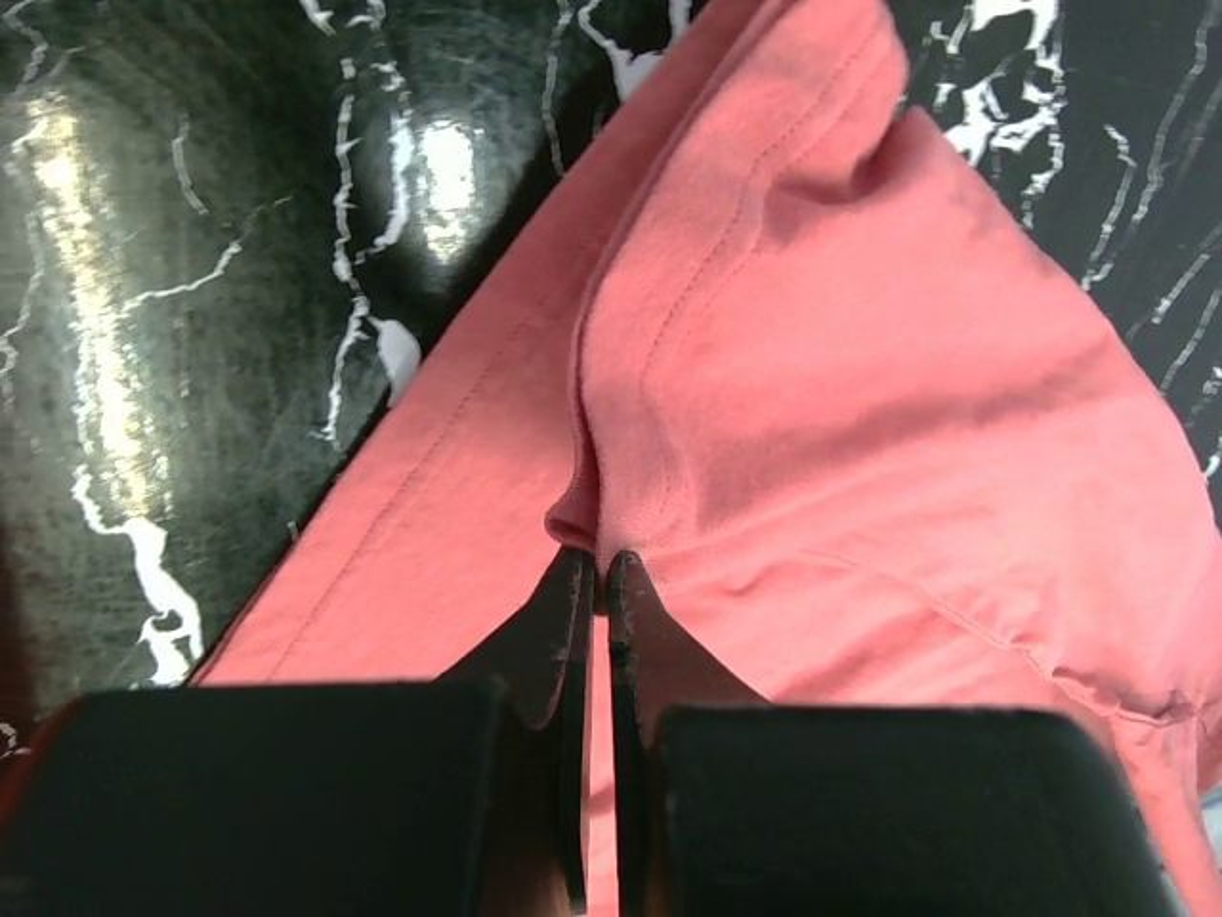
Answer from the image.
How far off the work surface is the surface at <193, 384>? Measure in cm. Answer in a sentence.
It's 0.0cm up.
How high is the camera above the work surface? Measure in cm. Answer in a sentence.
The camera is at 16.2cm.
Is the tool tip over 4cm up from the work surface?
yes
